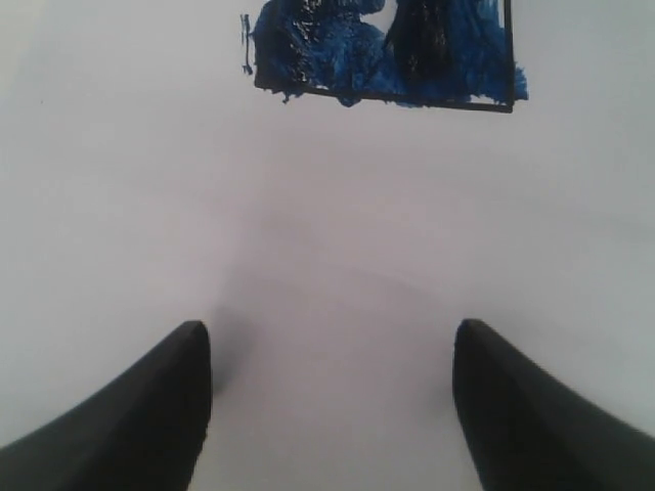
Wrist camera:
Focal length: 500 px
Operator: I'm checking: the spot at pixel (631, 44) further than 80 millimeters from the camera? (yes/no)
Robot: yes
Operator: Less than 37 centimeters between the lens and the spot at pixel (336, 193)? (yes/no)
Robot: yes
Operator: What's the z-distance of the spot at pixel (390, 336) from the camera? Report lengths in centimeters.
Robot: Roughly 13.2 centimeters.
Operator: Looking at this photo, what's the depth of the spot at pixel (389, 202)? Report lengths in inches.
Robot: 5.8 inches or so.
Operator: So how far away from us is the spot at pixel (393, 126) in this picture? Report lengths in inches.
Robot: 6.1 inches from the camera.
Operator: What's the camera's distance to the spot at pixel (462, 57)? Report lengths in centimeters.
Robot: 15.7 centimeters from the camera.
